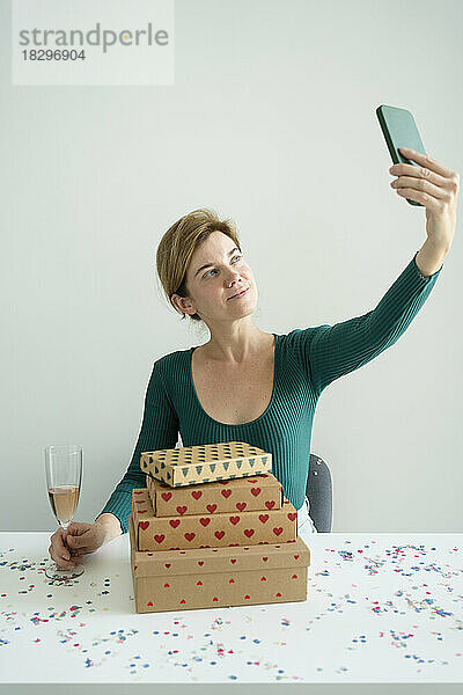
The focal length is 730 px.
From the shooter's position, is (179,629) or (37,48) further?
(37,48)

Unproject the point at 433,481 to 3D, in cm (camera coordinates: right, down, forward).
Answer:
(78, 52, 281)

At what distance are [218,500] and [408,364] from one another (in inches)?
65.6

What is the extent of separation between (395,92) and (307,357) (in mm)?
1368

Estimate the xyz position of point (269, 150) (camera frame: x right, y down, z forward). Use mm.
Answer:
(140, -732, 2691)

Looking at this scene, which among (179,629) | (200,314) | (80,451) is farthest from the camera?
(200,314)

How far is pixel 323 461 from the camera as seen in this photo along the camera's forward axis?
98.7 inches

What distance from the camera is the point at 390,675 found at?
1.00 metres

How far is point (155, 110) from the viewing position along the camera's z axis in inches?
106

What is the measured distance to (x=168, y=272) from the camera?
1.91 meters

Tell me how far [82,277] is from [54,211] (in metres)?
0.27

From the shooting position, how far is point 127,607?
1237 millimetres

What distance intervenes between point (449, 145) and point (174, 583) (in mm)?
2081

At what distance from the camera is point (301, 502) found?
1826 mm

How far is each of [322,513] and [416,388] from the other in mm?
709

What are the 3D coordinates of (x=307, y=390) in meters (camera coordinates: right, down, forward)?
(0.19, 0.11, 1.81)

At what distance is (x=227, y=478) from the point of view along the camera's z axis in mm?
1276

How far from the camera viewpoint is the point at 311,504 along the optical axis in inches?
92.0

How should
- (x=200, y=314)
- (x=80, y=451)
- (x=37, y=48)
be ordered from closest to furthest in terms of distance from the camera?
1. (x=80, y=451)
2. (x=200, y=314)
3. (x=37, y=48)

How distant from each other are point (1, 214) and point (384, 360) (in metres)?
1.54

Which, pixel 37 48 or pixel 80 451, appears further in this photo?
pixel 37 48

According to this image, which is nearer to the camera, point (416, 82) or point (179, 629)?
point (179, 629)

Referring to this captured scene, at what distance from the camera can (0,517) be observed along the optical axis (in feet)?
9.21
